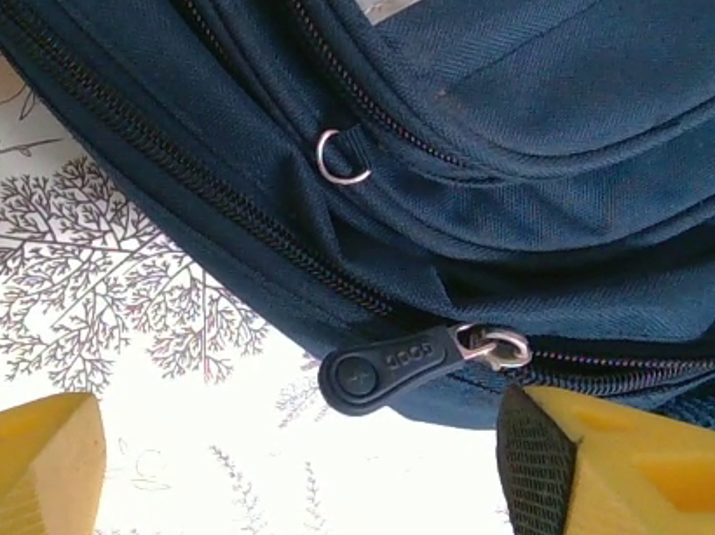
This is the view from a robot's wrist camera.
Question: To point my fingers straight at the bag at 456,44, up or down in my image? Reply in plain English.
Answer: Should be up.

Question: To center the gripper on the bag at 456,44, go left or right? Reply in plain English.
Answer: Right for the bag at 456,44.

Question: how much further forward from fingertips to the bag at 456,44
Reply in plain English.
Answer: It's 6.6 cm.

